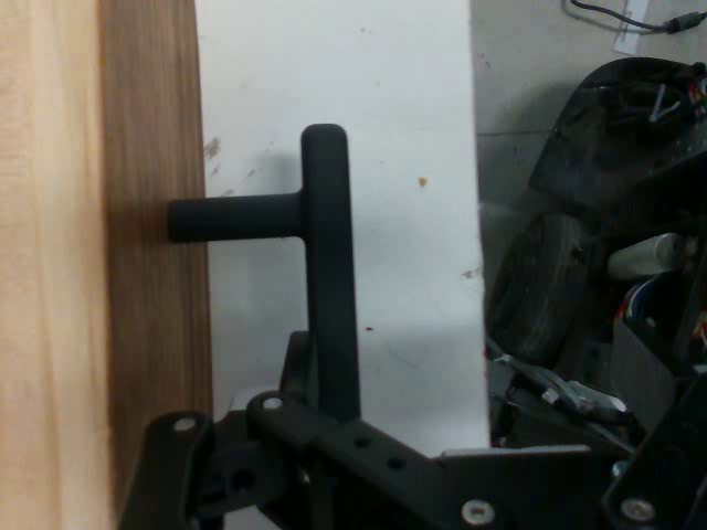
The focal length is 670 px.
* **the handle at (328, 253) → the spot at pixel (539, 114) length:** 68.1 cm
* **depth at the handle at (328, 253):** 18.3 cm
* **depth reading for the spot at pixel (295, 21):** 27.1 cm
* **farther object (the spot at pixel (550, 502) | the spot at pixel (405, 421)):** The spot at pixel (405, 421)
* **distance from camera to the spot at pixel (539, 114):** 80.0 cm
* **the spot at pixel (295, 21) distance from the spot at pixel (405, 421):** 16.6 cm
